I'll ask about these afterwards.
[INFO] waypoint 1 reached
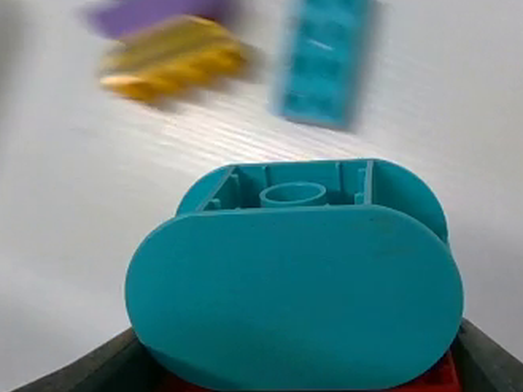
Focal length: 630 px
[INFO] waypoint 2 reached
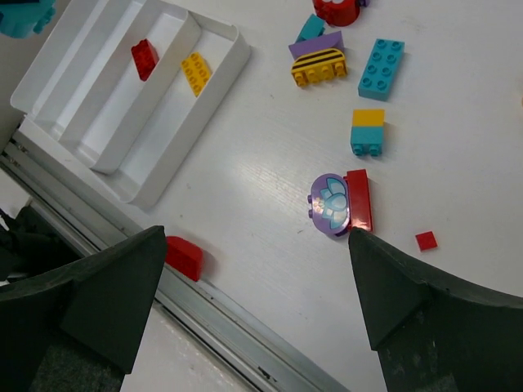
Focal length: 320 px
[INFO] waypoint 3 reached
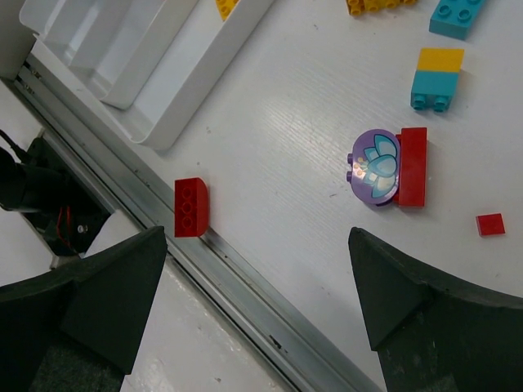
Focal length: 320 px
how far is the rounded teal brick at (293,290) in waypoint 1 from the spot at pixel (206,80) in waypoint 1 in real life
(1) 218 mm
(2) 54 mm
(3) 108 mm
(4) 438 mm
1
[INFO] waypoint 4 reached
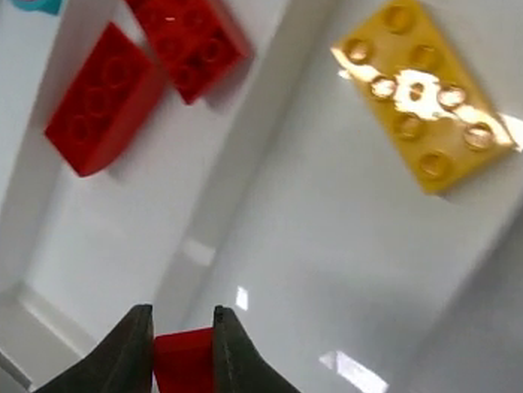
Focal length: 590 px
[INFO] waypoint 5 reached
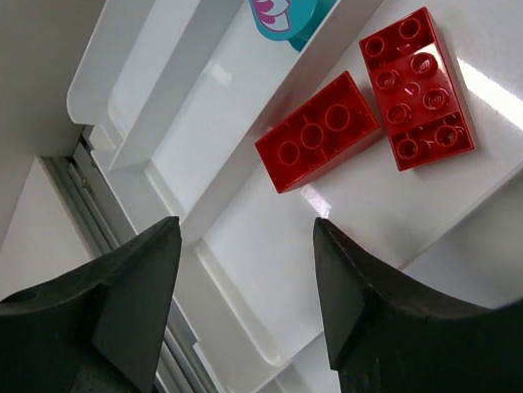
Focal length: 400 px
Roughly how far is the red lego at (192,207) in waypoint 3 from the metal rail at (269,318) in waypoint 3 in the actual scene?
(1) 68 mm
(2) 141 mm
2
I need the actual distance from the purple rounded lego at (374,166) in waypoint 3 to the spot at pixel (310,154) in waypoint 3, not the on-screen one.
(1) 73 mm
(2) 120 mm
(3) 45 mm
1
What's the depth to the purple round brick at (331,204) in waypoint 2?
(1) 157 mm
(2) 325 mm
2
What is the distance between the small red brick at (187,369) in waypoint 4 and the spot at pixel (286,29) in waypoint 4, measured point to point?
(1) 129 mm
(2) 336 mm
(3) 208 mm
1
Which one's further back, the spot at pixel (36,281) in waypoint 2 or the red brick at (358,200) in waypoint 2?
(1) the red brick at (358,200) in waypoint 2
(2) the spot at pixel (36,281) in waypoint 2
1
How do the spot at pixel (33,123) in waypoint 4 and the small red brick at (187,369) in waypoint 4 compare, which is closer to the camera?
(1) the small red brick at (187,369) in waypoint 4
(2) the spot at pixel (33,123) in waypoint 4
1
